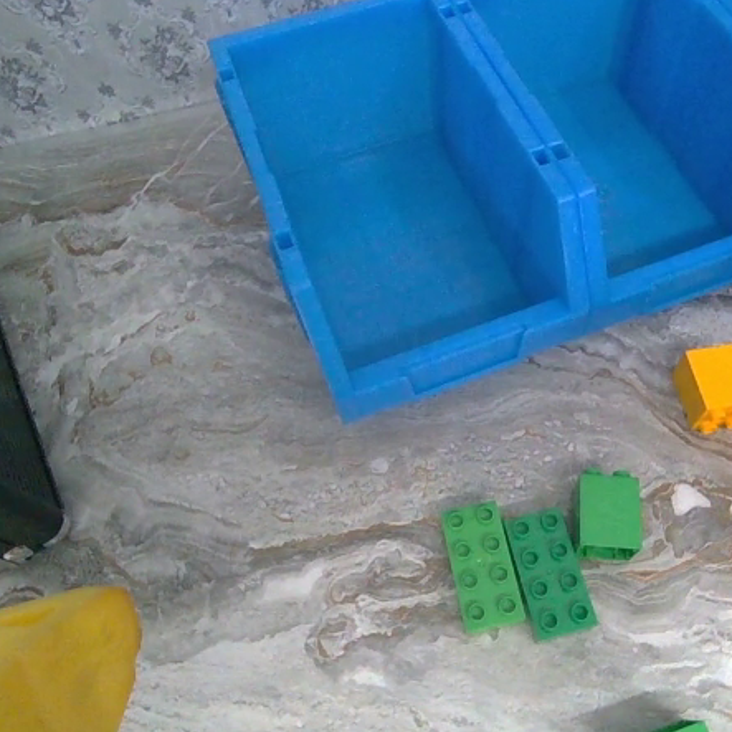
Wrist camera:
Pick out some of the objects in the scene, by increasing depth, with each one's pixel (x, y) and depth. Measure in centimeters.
1. green toy brick: [556, 594], 33.4 cm
2. green toy brick: [610, 521], 33.7 cm
3. green toy brick: [478, 547], 34.5 cm

